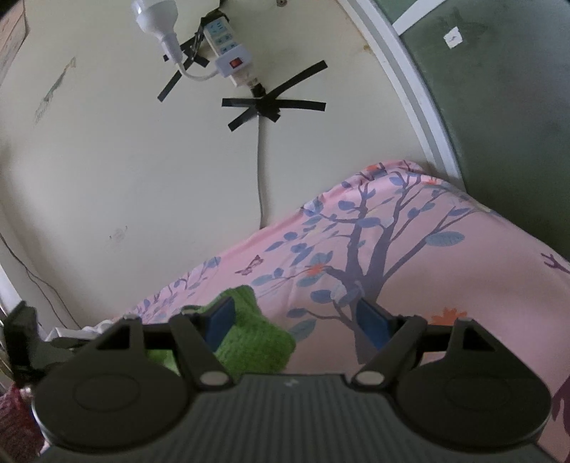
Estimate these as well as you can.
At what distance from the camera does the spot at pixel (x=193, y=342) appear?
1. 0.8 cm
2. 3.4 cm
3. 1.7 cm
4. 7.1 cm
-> 4
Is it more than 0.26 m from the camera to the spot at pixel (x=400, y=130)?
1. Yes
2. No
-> 1
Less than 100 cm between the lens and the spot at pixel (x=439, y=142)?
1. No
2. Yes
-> 2
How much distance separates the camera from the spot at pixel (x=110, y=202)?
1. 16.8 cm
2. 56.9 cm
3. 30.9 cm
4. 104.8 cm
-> 2
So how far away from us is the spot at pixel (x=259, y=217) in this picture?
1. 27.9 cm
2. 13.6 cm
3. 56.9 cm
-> 3
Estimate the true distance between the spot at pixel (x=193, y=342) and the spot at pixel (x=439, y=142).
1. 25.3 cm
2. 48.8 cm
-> 2
